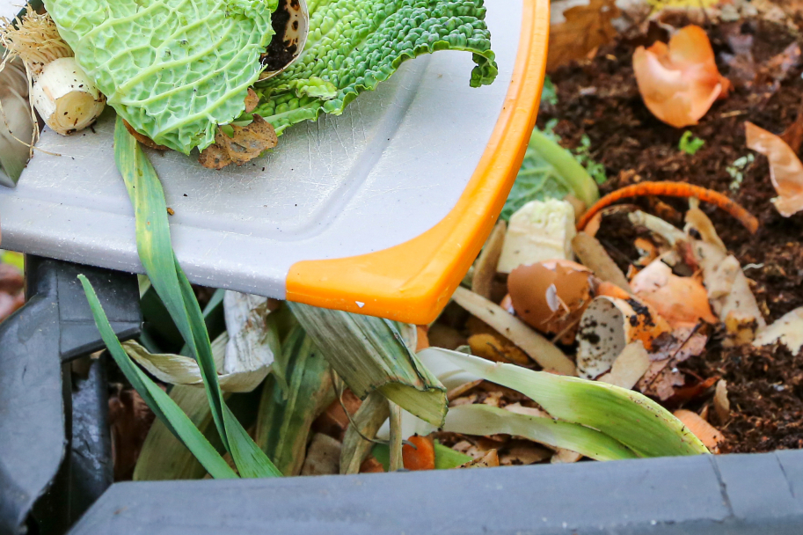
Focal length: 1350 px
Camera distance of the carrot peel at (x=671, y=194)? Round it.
about 0.70m
